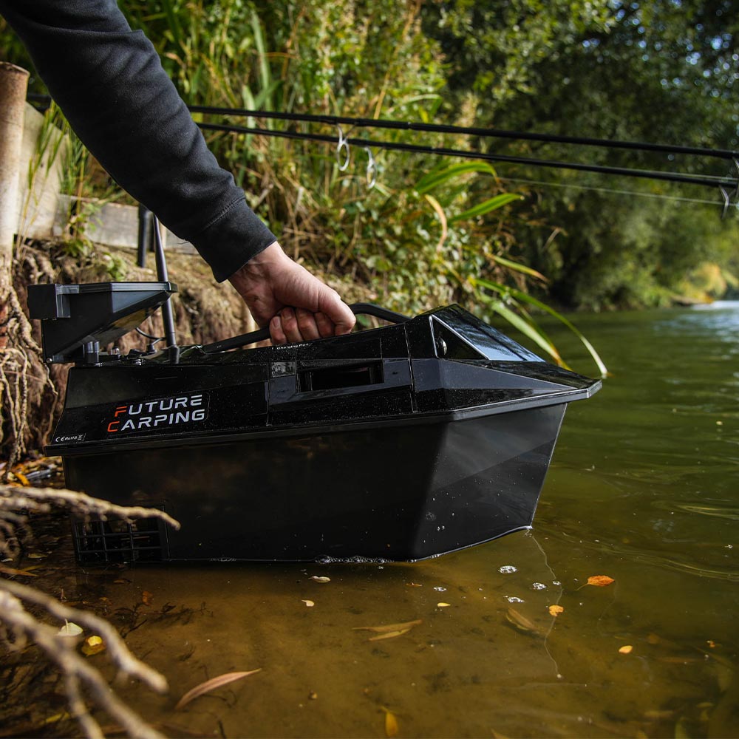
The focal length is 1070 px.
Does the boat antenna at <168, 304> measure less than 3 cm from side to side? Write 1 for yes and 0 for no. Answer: 1
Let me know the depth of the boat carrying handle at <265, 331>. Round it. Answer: 120 cm
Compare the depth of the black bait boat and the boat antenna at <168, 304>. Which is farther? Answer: The boat antenna
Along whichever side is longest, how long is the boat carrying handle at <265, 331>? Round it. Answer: 24 cm
